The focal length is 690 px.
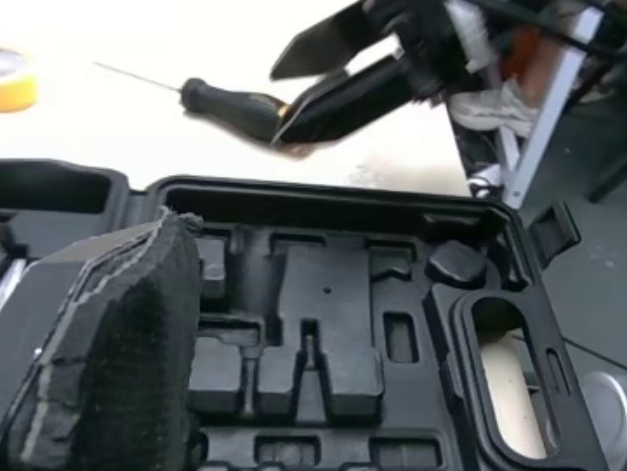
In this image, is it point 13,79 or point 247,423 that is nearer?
point 247,423

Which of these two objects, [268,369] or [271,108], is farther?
[271,108]

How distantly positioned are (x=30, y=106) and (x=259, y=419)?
0.930 ft

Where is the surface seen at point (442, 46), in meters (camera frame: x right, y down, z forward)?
(0.063, -0.092, 0.336)

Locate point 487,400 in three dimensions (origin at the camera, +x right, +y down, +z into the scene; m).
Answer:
(0.071, 0.067, 0.269)

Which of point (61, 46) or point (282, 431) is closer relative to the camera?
point (282, 431)

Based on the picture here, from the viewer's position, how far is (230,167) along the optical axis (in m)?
0.427

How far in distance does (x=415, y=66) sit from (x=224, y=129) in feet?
0.500

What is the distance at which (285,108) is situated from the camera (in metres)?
0.419

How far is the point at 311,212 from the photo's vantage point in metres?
0.345

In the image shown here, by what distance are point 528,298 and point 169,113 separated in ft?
0.867

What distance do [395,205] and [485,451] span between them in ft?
0.460

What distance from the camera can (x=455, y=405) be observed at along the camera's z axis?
0.904ft

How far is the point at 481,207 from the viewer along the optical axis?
361mm

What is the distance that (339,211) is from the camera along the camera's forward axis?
0.345 metres

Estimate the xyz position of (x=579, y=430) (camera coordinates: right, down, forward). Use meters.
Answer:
(0.107, 0.079, 0.261)

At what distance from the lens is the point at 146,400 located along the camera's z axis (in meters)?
0.075

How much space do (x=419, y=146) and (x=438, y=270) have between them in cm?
16.4

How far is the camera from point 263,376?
0.268 m

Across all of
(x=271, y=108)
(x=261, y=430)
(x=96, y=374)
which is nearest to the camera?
(x=96, y=374)

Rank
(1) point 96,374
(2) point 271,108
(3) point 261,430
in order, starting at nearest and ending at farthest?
(1) point 96,374
(3) point 261,430
(2) point 271,108

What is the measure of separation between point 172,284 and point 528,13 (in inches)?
11.59

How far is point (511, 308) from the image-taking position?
0.313 metres
